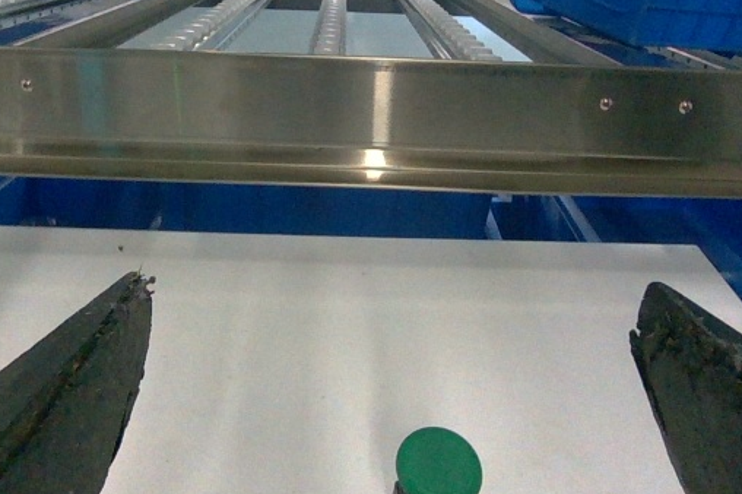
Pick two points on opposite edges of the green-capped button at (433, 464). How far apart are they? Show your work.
Real size ≈ 3.9 cm
Endpoints: (396, 464), (481, 464)
Size in the image = 481 - 396 = 85 px
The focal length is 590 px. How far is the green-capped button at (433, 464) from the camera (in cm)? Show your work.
Distance from the camera = focal length * real size / size in the image = 590 * 3.9 / 85 = 27.1 cm
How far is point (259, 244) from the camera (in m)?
0.505
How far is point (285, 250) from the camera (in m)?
0.500
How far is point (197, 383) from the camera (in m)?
0.381
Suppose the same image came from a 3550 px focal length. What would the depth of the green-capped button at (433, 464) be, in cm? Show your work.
Distance from the camera = focal length * real size / size in the image = 3550 * 3.9 / 85 = 162.9 cm
